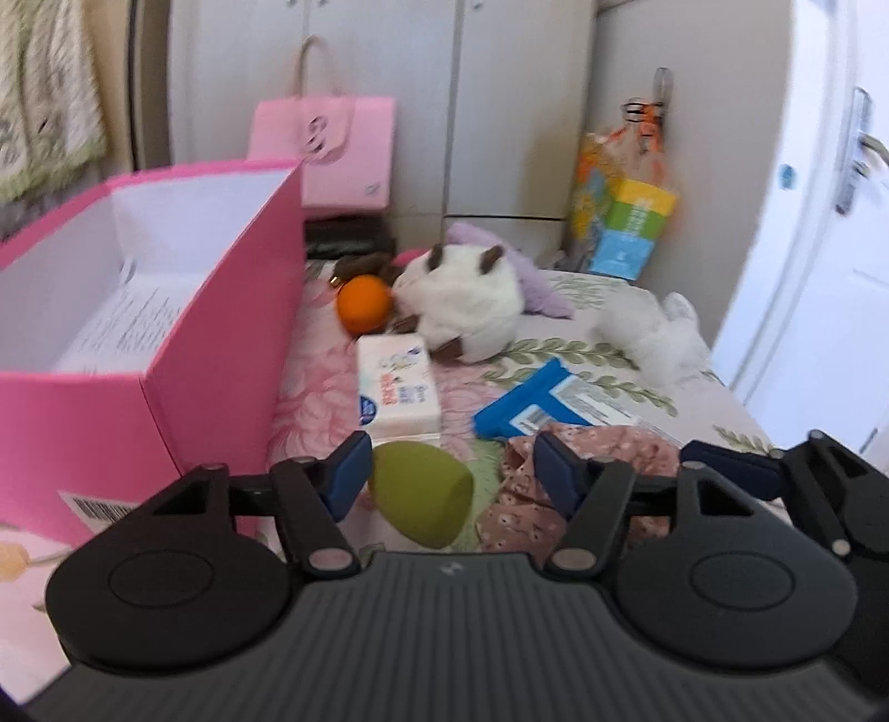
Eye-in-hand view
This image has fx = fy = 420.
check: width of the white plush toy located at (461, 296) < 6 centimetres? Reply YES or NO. NO.
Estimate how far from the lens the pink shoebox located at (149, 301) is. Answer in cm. 30.0 centimetres.
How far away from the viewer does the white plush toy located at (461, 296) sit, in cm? 24.8 centimetres.
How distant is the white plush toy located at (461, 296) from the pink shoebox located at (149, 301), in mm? 280 millimetres.
